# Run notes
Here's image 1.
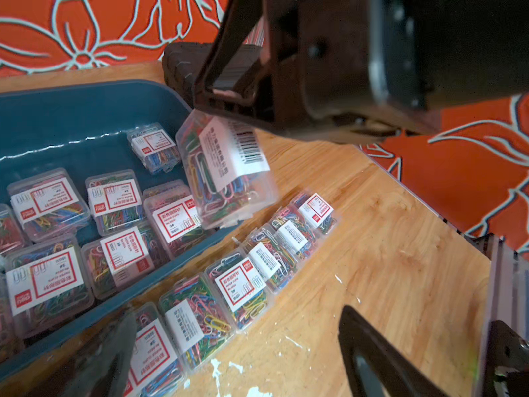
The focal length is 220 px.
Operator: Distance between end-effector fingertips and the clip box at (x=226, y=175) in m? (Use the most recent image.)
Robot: 0.08 meters
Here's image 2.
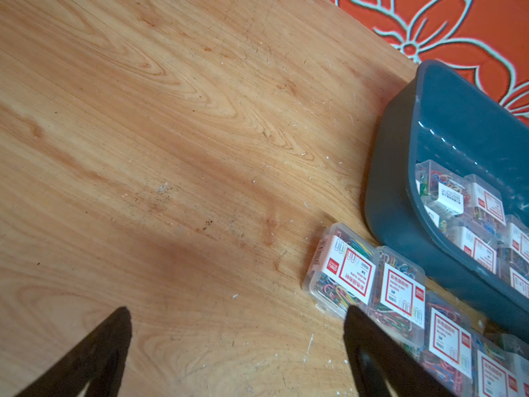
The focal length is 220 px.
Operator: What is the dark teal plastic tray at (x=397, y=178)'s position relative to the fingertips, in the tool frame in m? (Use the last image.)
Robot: Right: 0.14 meters, up: 0.01 meters, forward: 0.12 meters
